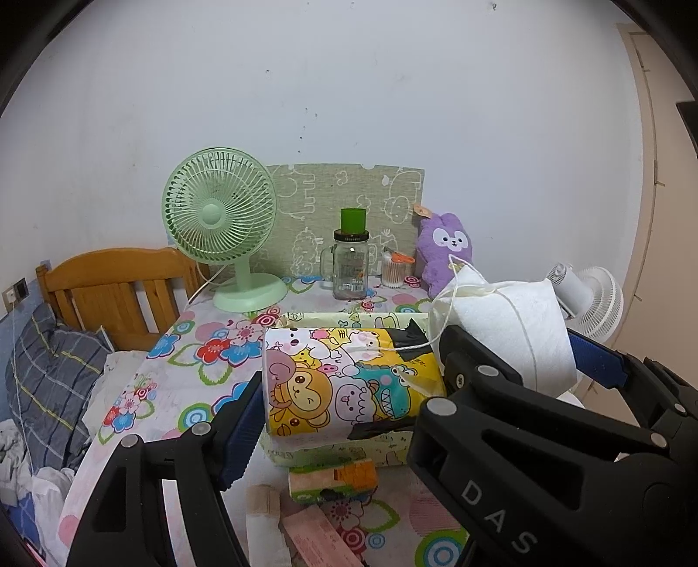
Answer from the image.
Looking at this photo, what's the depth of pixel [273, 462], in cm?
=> about 23.2 centimetres
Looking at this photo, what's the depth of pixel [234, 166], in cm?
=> about 35.4 centimetres
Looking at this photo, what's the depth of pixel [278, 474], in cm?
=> about 22.5 centimetres
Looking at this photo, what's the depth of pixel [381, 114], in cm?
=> about 50.5 centimetres
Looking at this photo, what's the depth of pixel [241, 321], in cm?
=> about 47.7 centimetres
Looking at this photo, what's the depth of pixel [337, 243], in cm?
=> about 51.8 centimetres
